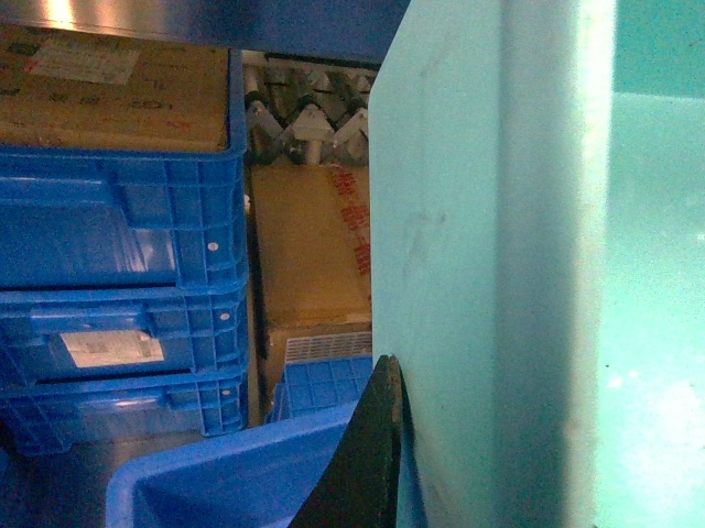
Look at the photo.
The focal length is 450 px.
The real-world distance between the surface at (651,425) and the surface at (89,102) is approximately 51.2 cm.
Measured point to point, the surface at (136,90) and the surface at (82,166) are 15.1 cm apart.
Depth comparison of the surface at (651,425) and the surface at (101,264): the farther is the surface at (101,264).
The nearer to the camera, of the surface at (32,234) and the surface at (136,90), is the surface at (32,234).
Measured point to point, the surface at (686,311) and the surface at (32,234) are 47.4 cm apart.
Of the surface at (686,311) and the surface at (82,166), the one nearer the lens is the surface at (686,311).
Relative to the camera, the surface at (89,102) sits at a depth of 43.5 cm.
